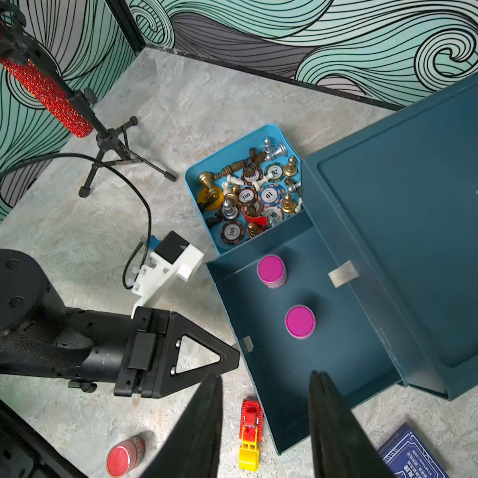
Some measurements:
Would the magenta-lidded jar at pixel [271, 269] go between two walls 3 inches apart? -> Yes
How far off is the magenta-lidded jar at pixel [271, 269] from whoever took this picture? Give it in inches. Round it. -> Approximately 14 inches
